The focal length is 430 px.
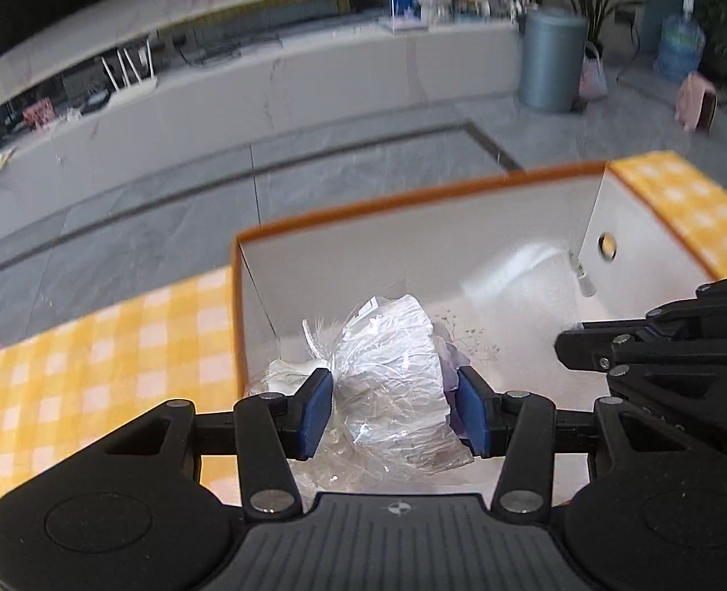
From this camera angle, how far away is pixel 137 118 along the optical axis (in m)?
1.232

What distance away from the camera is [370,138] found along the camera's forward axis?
4.478 feet

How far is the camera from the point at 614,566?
4.2cm

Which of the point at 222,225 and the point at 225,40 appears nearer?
the point at 222,225

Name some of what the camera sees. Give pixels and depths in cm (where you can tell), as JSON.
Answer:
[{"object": "sleeve", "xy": [521, 278]}, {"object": "yellow checked tabletop", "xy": [111, 340], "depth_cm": 35.6}, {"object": "open orange-rimmed box", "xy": [413, 204]}]

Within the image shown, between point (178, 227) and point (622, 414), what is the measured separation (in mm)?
1252

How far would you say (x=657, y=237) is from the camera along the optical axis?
25.9 centimetres

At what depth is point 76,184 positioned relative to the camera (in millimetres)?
1301

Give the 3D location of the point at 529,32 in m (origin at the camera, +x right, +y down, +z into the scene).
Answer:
(0.599, -0.975, 1.274)

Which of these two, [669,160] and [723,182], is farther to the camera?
[723,182]

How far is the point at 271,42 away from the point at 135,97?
0.556 m

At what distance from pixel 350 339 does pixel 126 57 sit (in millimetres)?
1661

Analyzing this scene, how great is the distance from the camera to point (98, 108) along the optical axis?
47.20 inches

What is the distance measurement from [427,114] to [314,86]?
42.9 cm

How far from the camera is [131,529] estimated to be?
0.051 meters

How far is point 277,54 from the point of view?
127.0cm

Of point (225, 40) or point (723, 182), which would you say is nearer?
point (723, 182)

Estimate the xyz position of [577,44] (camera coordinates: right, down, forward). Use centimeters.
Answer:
(77.4, -92.4, 122.3)
